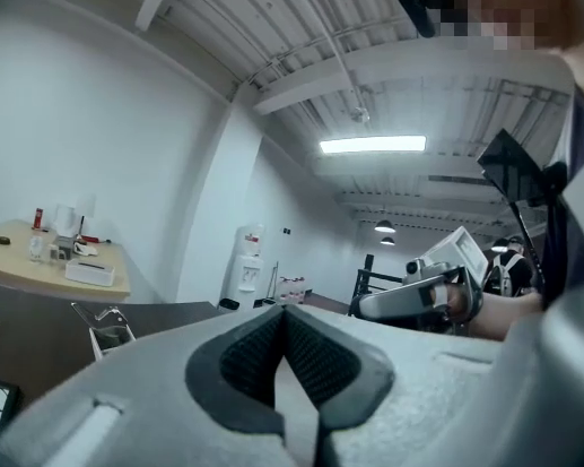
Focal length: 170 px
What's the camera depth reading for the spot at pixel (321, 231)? 4.36 meters
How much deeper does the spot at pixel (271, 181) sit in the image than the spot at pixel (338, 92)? 0.98 meters
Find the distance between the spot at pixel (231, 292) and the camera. 2.10 meters
